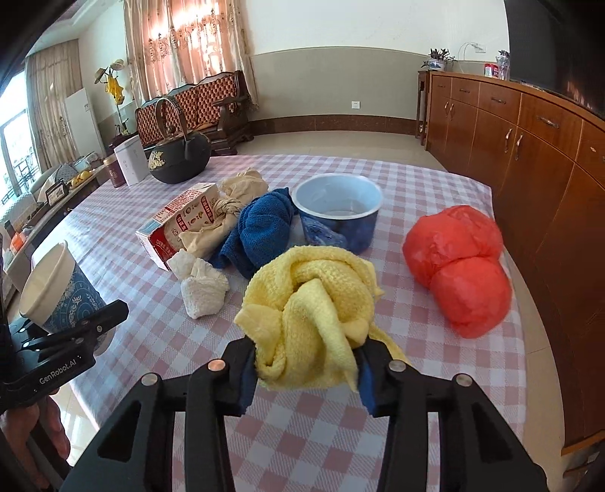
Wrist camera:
What is the range offset of point 453,257 behind the table at 340,435 (cm)?
3.3 centimeters
From the camera, how far is the knotted yellow cloth at 314,303 (cm)?
9.6 centimeters
How do point 141,372 and point 283,115 compare, which is closer to the camera?
point 141,372
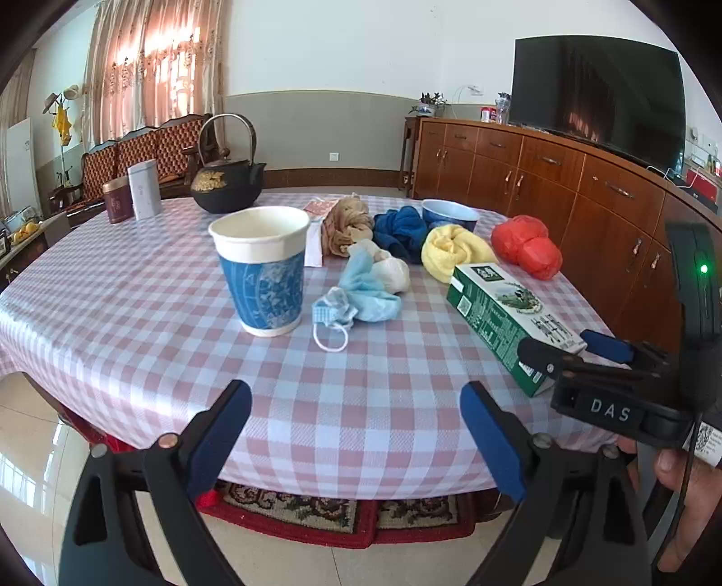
What is the range offset of the yellow cloth at 451,248 behind the crumpled blue mask at 356,297 (cm)?
4.9 centimeters
From the camera, how far is the white wad at 392,270 (cm)?
25.7 centimeters
How do the red bag at 528,245 and the blue paper cup at 261,275 compare, which is closer to the camera?
the blue paper cup
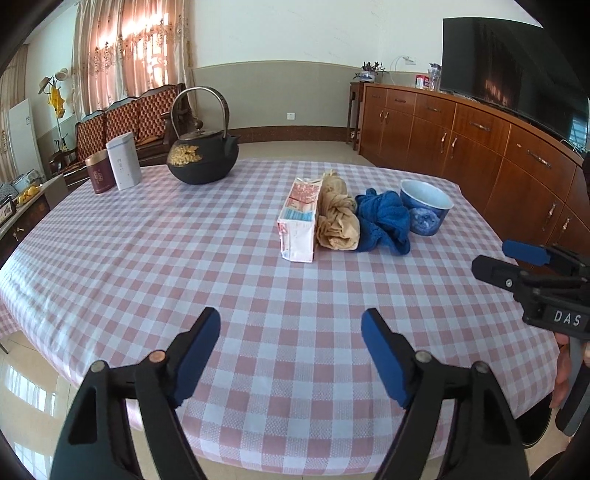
What is the range offset of the black iron teapot at 201,159 behind the blue cloth at 385,222 (cm)?
10.6 centimeters
From the camera, how far is the blue-and-white paper bowl at 426,211 (cm)?
24.7 centimeters
How do the red-and-white carton at 299,222 and the pink checked table at 184,259 compare, which is closer to the camera?
the red-and-white carton
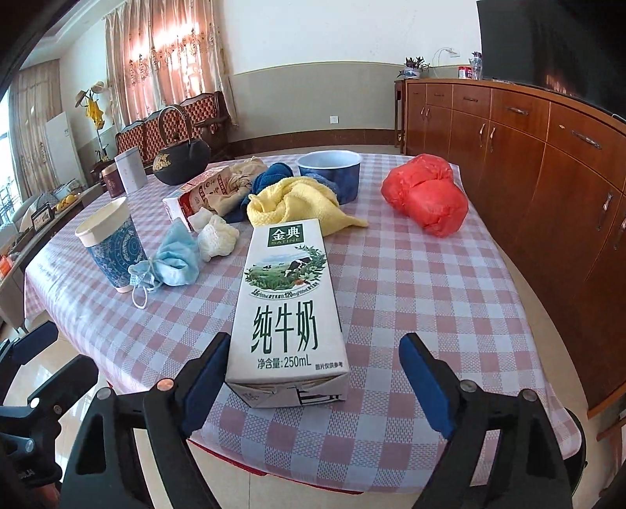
What is the range offset of the checked tablecloth at 411,282 behind the milk carton at 287,309 (cm)?
5.9 centimeters
From the camera, how far is point 456,313 (cm)?
14.7 centimeters
How do point 490,231 and point 373,138 compare, which is closer to the camera?
point 490,231
